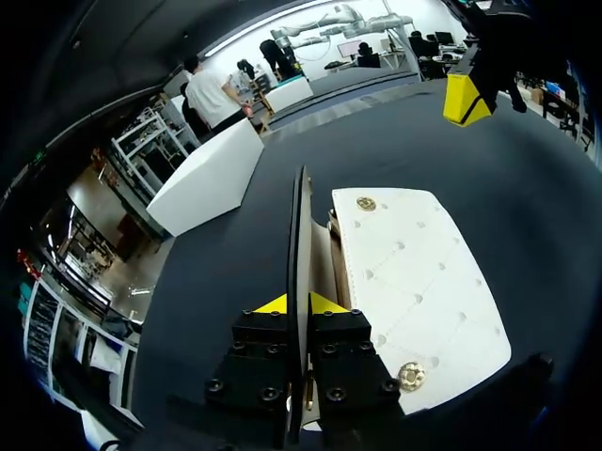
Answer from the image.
Prompt: Depth comparison between pixel (179, 288) and pixel (139, 254): which is farther?
Response: Pixel (139, 254).

Prompt: How far off is pixel (431, 142) from pixel (312, 61)? Measure in cm.
Response: 528 cm.

Prompt: What's the depth of pixel (165, 166) in this frame? Measure in cm.
Response: 286 cm.

Prompt: Check whether the distance from the camera to pixel (312, 61) exceeds 200 cm. Reply YES or NO.
Response: YES.

Prompt: I'd like to know the distance between pixel (139, 254) and pixel (165, 166). Measure in cm.
Response: 195 cm.

